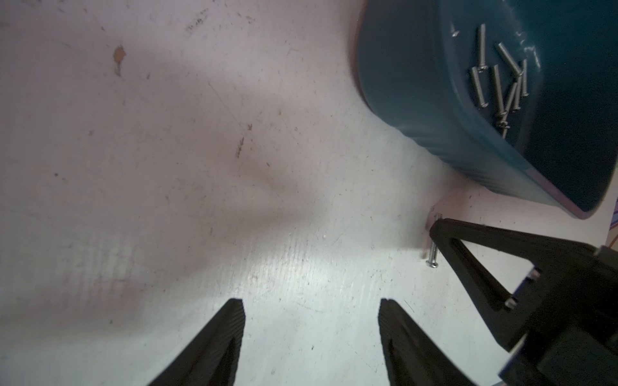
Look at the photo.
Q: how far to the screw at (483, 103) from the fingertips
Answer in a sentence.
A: The screw at (483, 103) is located 213 millimetres from the end effector's fingertips.
